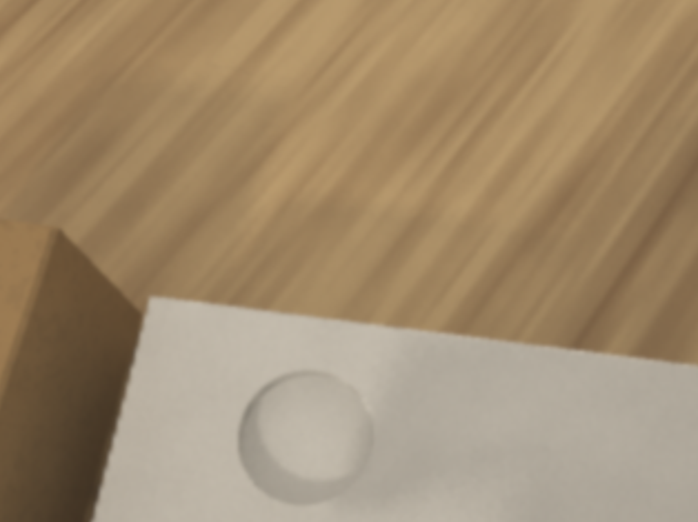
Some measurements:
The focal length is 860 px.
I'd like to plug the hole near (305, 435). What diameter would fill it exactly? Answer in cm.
2.3
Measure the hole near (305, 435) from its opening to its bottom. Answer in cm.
0.4
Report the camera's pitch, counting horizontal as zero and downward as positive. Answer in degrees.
67
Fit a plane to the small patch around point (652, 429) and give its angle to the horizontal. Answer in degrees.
0
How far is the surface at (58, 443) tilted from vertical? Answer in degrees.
0
